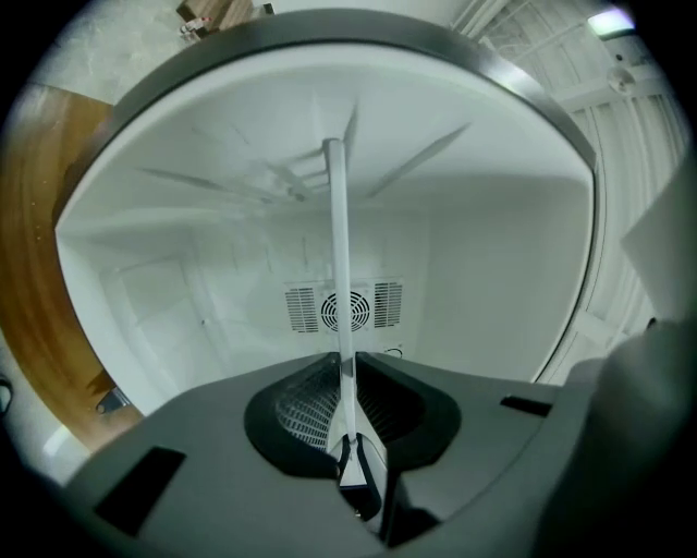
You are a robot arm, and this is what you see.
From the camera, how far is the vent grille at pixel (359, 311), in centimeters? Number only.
26.3

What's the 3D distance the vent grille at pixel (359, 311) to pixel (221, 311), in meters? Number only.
0.250

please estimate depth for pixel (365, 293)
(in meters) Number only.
0.254

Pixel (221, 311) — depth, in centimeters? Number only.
25.3

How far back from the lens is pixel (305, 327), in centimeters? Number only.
26.9

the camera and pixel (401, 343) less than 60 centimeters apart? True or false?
true

